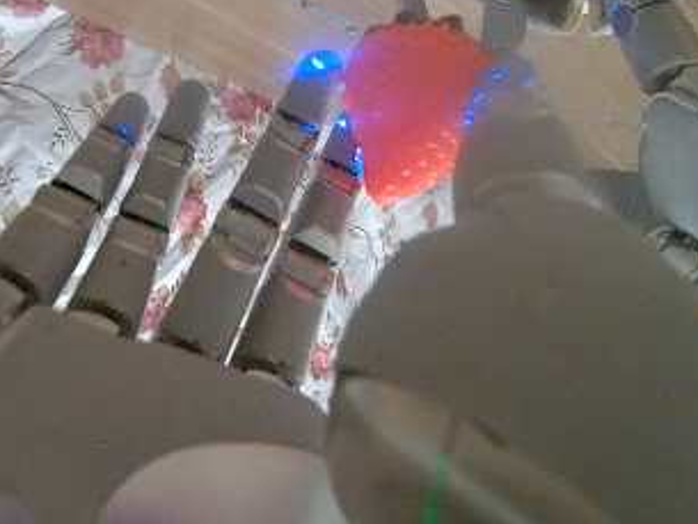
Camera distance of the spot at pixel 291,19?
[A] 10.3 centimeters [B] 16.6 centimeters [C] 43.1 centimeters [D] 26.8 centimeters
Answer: C
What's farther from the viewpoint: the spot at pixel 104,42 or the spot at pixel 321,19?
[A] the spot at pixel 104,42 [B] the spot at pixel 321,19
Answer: A
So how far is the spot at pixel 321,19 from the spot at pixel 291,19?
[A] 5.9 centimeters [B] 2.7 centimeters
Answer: B
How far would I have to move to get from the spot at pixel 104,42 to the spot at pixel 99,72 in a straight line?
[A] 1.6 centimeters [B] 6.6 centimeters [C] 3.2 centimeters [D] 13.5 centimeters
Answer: C
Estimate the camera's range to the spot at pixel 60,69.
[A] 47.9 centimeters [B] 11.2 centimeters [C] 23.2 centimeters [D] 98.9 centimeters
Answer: A
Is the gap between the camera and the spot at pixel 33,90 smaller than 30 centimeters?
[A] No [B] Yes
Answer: A
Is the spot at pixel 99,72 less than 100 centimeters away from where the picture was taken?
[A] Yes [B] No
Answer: A
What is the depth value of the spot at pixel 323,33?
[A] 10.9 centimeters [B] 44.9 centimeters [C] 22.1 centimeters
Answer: B
